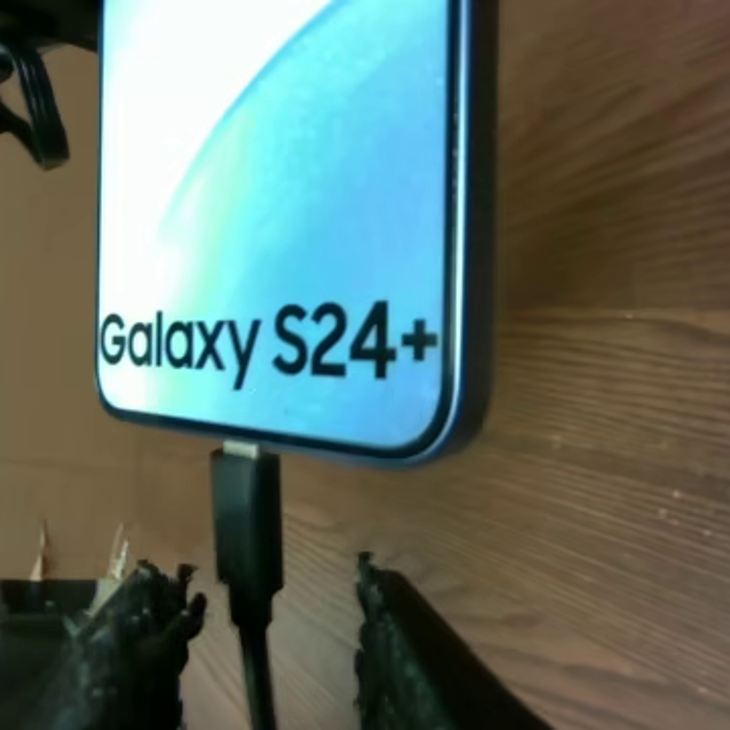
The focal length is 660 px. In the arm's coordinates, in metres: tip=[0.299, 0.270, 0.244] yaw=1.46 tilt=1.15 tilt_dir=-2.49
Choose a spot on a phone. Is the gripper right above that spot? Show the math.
Phone: at (299, 112)
Where the gripper would land: (280, 603)
Error right in the picture ≈ 0.026 m
Error up in the picture ≈ 0.060 m
Picture right, in the arm's axes = (cos(yaw), sin(yaw)) = (cos(1.46), sin(1.46)) = (0.111, 0.994)
Picture up, in the arm's axes = (-sin(yaw), cos(yaw)) = (-0.994, 0.111)
Move = error right × picture right + error up × picture up = 0.026 × (0.111, 0.994) + 0.060 × (-0.994, 0.111) = (-0.057, 0.033) m
Target = tip + move = (0.299, 0.270) + (-0.057, 0.033) = (0.242, 0.303) m
Length of the move = √((-0.057)² + 0.033²) = 0.066 m
Lined up (within 0.02 m)? 0.066 ≥ 0.02, so no
